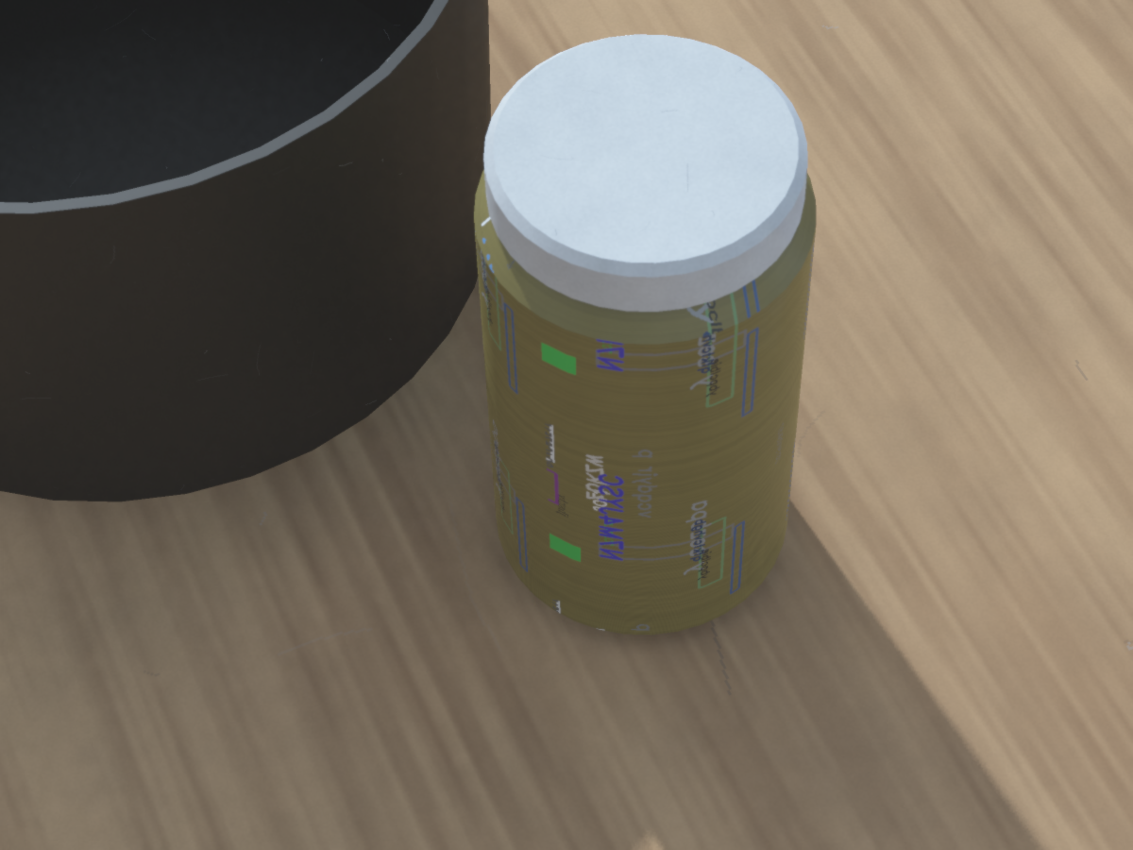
Measured from the camera, the closer of the jar at pixel (644, 327) and the spot at (173, 39) is the jar at pixel (644, 327).
Of the spot at (144, 176) and the spot at (728, 761), the one nearer the lens is the spot at (728, 761).
The range from the camera to the spot at (564, 270) is 0.500 m.
The distance of the jar at pixel (644, 327) from the spot at (155, 394) is about 0.145 m.
From the lens, the spot at (270, 293) is about 0.583 m away.
